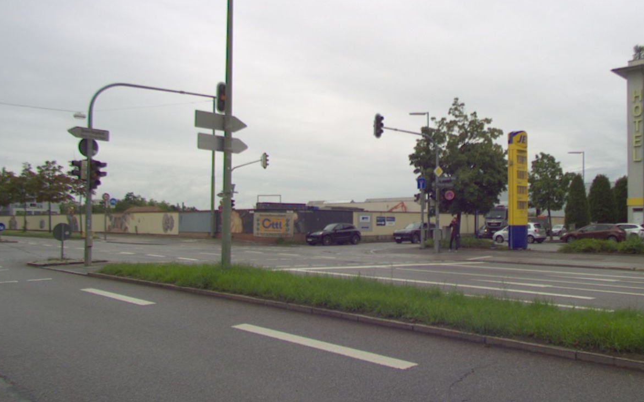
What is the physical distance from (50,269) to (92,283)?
4.90 metres

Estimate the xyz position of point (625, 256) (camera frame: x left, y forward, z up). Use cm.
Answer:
(-1235, 2125, -220)

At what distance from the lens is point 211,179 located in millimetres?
46384

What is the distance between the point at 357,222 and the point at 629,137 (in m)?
25.3

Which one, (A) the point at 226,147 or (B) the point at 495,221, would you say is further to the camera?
(B) the point at 495,221

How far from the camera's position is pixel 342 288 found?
888 centimetres

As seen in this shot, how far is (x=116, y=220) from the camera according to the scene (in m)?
61.0

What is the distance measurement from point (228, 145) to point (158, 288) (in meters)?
3.23

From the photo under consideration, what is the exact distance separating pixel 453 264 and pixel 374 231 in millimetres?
28463

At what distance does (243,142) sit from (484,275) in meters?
7.35

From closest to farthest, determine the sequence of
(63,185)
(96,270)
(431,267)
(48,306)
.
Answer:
(48,306), (96,270), (431,267), (63,185)

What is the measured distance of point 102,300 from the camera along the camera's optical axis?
10.3 m

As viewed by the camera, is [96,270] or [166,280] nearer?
[166,280]

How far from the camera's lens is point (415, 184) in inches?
1185

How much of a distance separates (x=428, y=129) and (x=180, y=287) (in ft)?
70.7

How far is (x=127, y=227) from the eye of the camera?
59.0 m

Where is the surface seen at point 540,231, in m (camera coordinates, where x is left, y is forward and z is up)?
(-16.42, 39.79, -2.17)

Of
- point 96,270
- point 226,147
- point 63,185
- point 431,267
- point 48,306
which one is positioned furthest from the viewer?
point 63,185

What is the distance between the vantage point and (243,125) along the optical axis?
12382 mm

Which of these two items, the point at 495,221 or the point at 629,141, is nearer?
the point at 629,141

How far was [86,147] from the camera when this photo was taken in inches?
699

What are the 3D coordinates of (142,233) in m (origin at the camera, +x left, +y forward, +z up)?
(17.52, 56.26, -3.18)

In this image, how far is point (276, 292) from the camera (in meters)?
9.19
